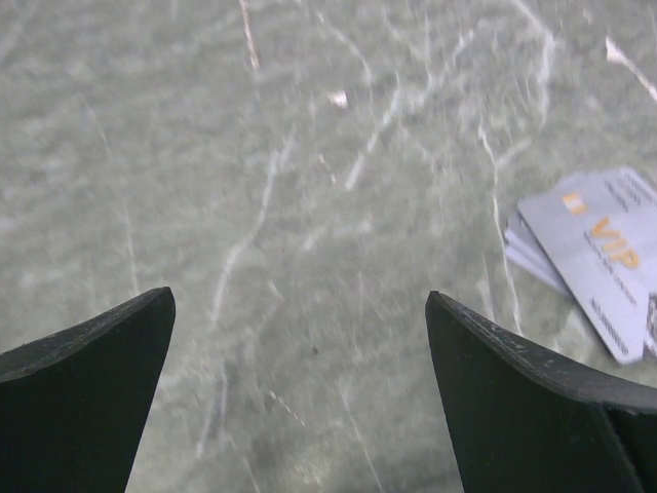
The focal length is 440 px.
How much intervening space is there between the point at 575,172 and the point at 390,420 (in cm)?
16.7

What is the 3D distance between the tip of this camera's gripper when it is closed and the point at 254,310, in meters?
0.072

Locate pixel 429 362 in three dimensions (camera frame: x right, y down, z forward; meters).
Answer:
(0.045, 0.052, 0.199)

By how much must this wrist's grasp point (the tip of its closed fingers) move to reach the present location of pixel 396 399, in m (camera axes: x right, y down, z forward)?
(0.040, 0.048, 0.043)

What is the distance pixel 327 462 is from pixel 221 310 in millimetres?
85

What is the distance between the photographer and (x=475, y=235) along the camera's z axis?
8.97 inches

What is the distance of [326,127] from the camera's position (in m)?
0.269

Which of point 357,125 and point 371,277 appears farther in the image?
point 357,125

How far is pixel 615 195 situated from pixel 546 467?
19.3 cm

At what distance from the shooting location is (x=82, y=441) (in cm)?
9.1

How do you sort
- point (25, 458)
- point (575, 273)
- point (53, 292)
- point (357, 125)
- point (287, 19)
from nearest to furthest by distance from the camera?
point (25, 458) < point (575, 273) < point (53, 292) < point (357, 125) < point (287, 19)

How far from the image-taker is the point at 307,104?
27.9cm

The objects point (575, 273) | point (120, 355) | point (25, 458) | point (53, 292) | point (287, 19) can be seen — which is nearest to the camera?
point (25, 458)

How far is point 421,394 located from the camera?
192mm

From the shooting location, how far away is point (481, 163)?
0.819ft

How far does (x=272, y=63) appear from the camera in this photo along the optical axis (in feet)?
0.982

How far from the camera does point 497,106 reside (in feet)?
0.884

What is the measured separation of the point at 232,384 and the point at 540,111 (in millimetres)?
231

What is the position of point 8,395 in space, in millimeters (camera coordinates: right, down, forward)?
(-51, 24, 69)

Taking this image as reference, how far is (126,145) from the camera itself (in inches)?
10.69

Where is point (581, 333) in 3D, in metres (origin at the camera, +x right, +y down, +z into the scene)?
(0.114, 0.039, 0.201)

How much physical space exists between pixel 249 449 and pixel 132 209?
14.6 cm

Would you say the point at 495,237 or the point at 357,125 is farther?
the point at 357,125

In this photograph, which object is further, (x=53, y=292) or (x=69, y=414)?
(x=53, y=292)

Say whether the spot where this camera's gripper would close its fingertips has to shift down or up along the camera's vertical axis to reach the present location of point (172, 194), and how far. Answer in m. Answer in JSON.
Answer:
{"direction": "up", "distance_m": 0.048}

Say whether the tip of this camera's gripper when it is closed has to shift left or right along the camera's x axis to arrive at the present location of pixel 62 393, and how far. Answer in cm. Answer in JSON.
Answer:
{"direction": "left", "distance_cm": 4.1}

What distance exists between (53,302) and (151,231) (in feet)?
0.198
